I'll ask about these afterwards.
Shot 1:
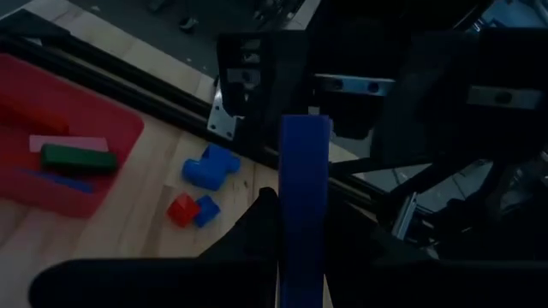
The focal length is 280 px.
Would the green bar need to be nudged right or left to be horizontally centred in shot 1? right
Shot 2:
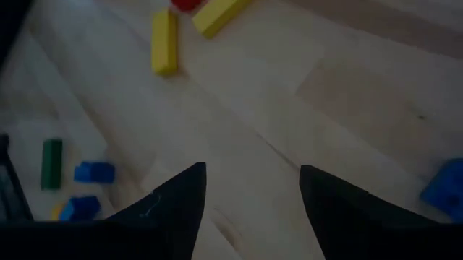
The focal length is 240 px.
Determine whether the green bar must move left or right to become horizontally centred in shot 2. right
